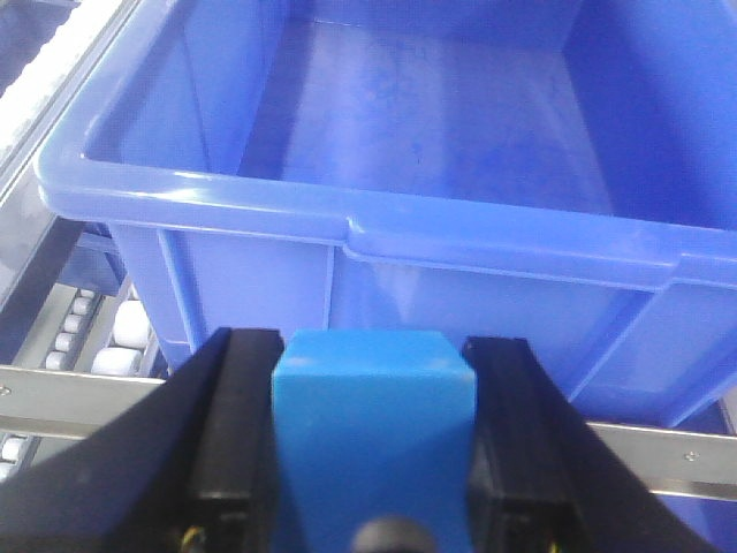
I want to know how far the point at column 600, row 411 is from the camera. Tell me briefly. Close to 33.9cm.
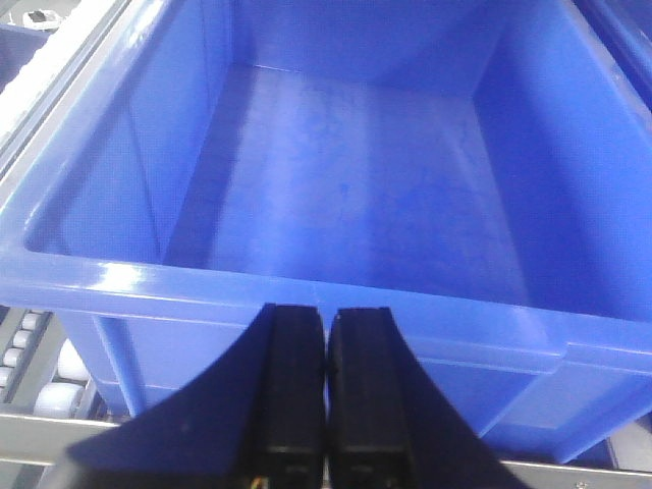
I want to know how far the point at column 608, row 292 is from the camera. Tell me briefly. Close to 34.3cm.
